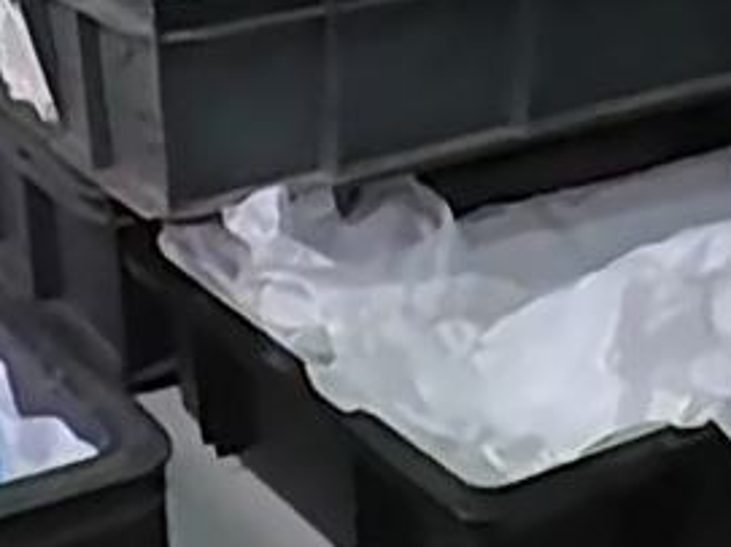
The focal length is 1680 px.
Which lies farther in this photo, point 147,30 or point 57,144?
point 57,144

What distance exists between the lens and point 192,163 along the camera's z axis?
791mm

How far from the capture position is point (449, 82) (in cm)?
84.6

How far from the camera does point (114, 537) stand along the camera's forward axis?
619 millimetres

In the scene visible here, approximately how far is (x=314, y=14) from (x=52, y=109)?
0.632 feet

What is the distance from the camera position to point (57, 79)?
0.883 metres

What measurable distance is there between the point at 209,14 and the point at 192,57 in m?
0.023

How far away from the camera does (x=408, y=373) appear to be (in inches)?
31.28

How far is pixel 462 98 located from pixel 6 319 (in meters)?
0.269

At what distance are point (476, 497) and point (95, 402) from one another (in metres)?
0.153

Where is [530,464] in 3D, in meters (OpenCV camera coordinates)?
(0.066, 0.077, 0.679)

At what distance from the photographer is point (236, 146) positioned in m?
0.802

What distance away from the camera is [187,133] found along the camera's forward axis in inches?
30.86

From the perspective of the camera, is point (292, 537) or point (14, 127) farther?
point (14, 127)

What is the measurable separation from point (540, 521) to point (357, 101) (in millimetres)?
237

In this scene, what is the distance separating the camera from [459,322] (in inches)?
32.32

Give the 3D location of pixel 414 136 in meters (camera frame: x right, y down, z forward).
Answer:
(0.024, -0.069, 0.846)

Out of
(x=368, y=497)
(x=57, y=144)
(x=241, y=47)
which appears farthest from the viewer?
(x=57, y=144)

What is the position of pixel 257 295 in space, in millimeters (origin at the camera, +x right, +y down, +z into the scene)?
(-53, 10, 820)

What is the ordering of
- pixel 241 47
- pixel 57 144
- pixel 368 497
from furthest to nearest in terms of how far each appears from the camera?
pixel 57 144
pixel 241 47
pixel 368 497

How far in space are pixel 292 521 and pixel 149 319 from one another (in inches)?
5.63

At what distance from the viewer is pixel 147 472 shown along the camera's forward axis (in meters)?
0.616

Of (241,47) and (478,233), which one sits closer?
(241,47)
